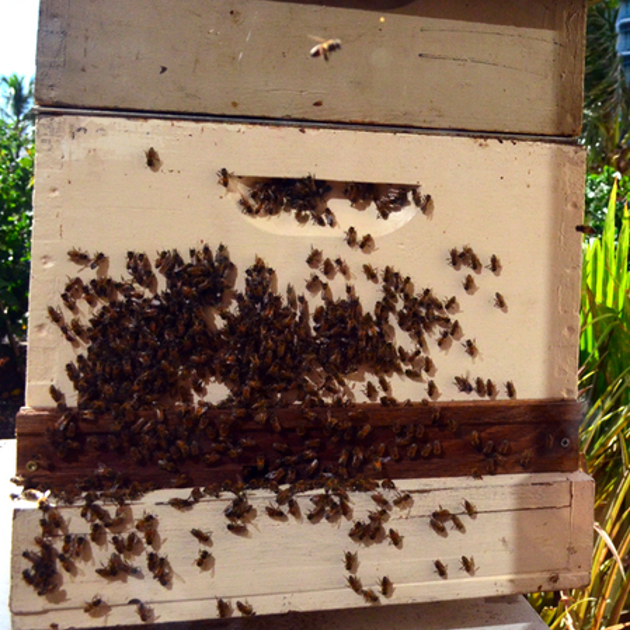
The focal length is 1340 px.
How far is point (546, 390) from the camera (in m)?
1.047
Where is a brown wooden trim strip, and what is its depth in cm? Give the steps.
Pixel: (303, 442)
Opposite edges: (17, 451), (577, 434)
Span in pixels = sqrt((577 - 17)^2 + (451 - 434)^2) = 560 px
Actual span ≈ 42.1 cm
Depth = focal length * actual span / span in pixels = 1340 * 42.1 / 560 = 100.7 cm
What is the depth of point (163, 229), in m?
0.984
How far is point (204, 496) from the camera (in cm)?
98.8
